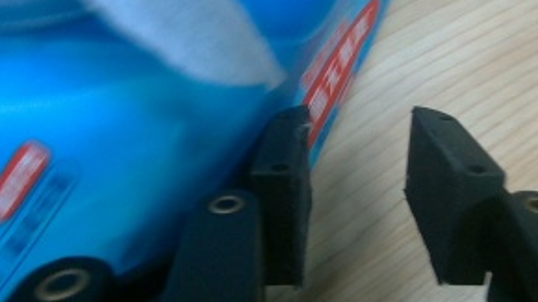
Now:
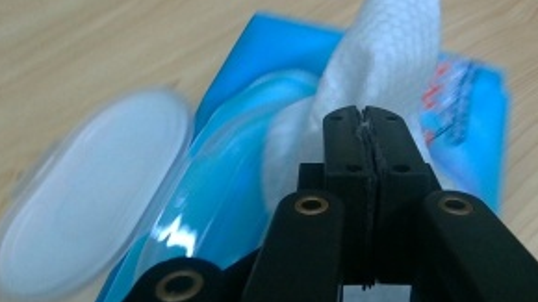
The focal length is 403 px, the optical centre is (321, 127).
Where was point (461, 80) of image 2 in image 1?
out of view
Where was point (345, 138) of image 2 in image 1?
on the gripper
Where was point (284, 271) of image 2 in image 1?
on the gripper
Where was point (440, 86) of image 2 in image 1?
out of view
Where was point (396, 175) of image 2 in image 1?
on the gripper
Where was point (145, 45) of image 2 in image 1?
out of view
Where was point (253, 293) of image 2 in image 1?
on the gripper
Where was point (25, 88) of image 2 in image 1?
out of view
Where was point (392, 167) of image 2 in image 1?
on the gripper
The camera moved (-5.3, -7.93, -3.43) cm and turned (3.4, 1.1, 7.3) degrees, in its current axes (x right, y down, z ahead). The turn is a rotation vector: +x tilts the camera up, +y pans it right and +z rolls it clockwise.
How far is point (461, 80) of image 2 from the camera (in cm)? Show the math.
In image 1: out of view, so can't triangulate
Depth by eye ≈ 15.7 cm
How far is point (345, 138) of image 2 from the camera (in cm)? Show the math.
In image 1: it moves with the camera, so can't triangulate
Depth by eye ≈ 9.2 cm
